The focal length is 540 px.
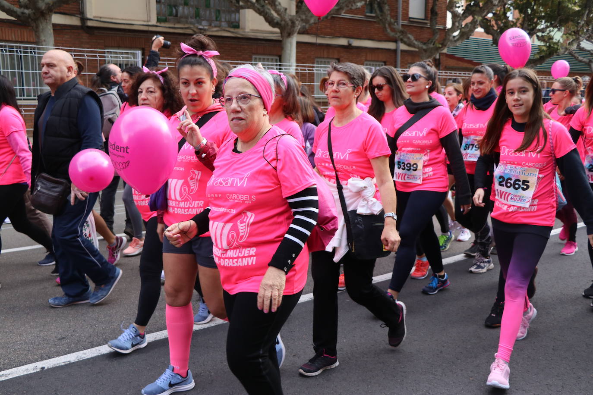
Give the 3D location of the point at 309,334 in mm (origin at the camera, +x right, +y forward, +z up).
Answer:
(103, 4266, -1073)

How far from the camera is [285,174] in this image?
2428 millimetres

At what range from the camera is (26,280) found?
5520 millimetres

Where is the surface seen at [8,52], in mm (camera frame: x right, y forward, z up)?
(-6008, 11375, 3024)

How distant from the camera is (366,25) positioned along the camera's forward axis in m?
22.8

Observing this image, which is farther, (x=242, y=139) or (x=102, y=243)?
(x=102, y=243)

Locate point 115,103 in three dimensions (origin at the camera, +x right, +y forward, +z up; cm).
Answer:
(-227, 685, 119)

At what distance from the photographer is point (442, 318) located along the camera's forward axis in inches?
180

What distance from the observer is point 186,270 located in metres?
3.27

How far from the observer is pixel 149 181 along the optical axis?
2.99 metres

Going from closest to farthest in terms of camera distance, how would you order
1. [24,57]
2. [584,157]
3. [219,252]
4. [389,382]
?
[219,252], [389,382], [584,157], [24,57]

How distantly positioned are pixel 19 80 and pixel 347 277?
10516mm

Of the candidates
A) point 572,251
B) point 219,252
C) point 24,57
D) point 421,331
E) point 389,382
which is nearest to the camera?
point 219,252

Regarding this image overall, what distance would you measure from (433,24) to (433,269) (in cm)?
1705

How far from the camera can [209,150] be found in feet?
10.00

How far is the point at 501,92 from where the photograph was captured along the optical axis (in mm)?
3932

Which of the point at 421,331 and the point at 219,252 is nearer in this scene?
the point at 219,252

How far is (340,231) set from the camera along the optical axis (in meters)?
3.52

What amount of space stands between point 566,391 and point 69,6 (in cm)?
1667

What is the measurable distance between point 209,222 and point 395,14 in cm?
2255

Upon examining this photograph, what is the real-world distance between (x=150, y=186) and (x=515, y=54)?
6.42 meters

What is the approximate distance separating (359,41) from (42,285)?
19433 millimetres

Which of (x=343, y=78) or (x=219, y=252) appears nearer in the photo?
(x=219, y=252)
